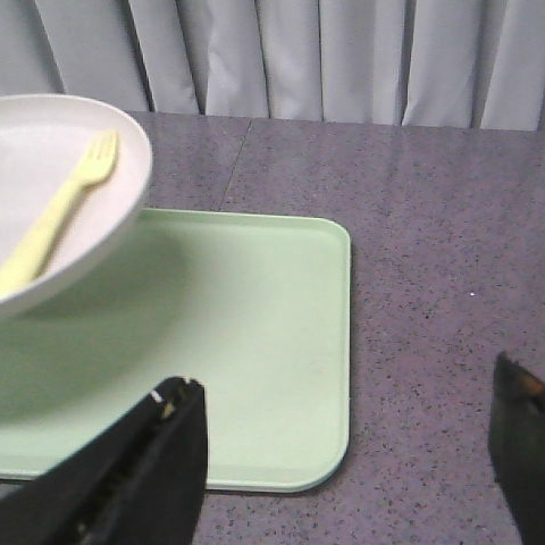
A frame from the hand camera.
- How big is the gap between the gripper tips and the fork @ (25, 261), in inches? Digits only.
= 12.5
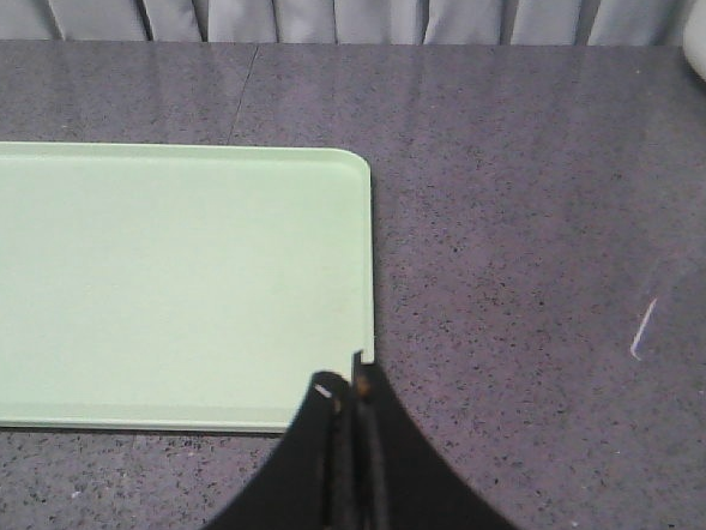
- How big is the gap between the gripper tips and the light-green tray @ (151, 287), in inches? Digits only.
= 11.7
